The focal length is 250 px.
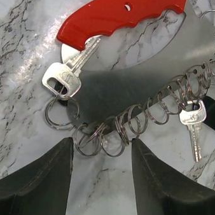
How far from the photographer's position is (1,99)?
0.16 metres

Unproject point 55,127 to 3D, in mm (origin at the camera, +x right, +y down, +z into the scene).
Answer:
(-36, 14, 172)

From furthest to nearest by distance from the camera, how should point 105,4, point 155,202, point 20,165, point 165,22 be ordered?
point 165,22 → point 105,4 → point 20,165 → point 155,202

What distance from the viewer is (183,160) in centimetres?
20.7

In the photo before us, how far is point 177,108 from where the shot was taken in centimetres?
20.8

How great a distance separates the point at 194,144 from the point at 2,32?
0.17 meters

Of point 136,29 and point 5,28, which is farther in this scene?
point 136,29

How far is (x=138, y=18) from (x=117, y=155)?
4.22 inches

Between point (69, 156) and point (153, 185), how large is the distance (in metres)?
0.06

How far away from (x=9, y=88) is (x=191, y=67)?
0.15 metres

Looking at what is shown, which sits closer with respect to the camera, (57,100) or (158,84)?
(57,100)

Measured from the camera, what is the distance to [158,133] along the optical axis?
200mm

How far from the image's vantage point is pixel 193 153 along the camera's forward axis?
0.21 metres

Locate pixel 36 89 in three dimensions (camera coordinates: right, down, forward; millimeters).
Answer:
(-48, -12, 171)

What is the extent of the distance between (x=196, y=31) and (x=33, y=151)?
167mm

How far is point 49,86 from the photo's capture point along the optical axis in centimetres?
17.1

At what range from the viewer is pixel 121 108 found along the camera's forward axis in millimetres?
190

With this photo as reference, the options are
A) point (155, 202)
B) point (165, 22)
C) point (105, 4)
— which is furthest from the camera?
point (165, 22)

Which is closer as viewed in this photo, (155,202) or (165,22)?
(155,202)

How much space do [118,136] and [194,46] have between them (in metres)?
0.10

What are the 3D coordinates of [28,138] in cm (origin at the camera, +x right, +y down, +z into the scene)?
(-5.3, 2.1, 16.7)

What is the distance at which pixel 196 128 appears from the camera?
0.21 m

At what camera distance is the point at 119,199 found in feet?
0.61
